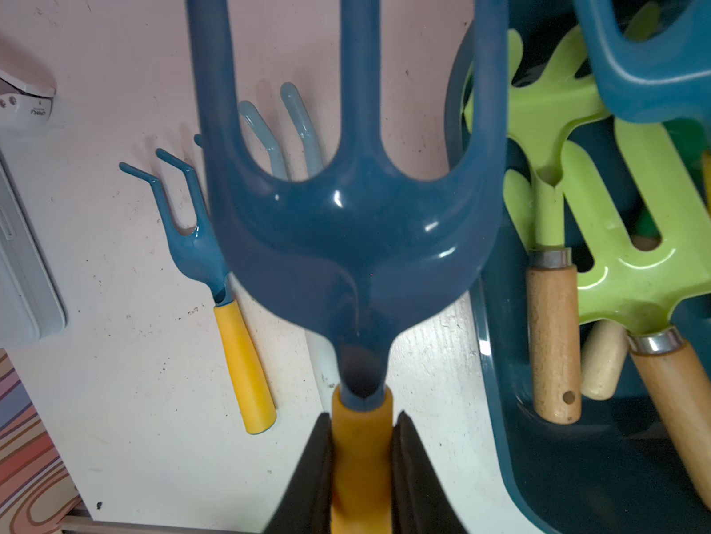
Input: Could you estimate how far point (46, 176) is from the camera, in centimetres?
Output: Around 25.4 centimetres
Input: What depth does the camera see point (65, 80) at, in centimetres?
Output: Around 22.5 centimetres
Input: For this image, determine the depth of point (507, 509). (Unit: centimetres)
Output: Around 22.5 centimetres
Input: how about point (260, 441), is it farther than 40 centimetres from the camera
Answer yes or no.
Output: No
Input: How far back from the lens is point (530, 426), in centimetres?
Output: Around 19.5 centimetres
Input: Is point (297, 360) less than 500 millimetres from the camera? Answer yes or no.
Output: Yes
